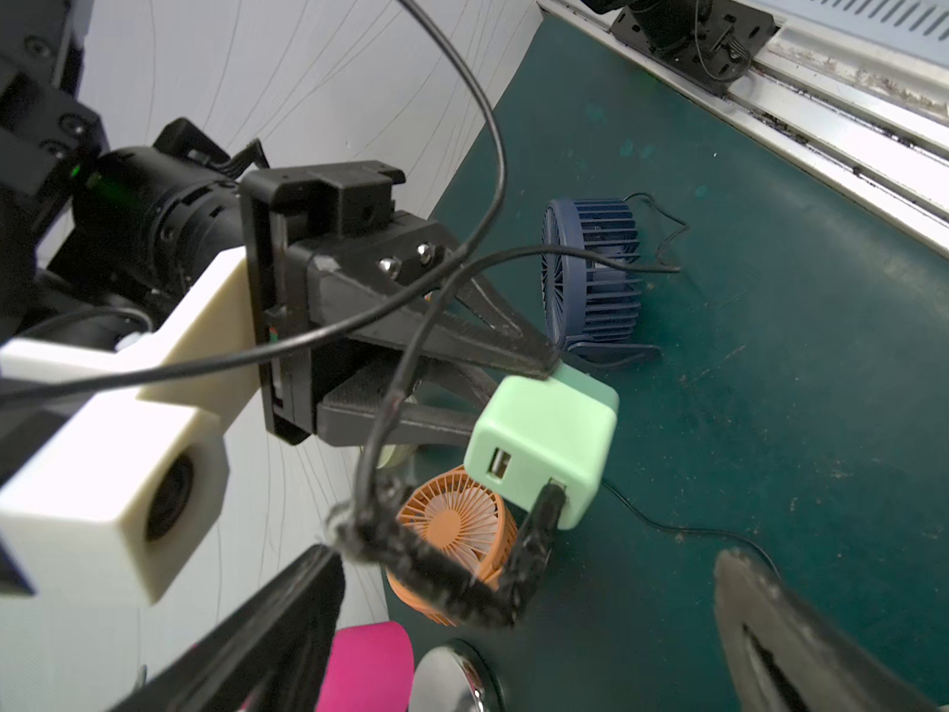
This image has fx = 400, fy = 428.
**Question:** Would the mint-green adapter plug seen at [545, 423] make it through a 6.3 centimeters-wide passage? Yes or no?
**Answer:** yes

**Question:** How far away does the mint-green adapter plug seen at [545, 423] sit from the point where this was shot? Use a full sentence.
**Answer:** Looking through the camera, the mint-green adapter plug seen at [545, 423] is about 118 millimeters away.

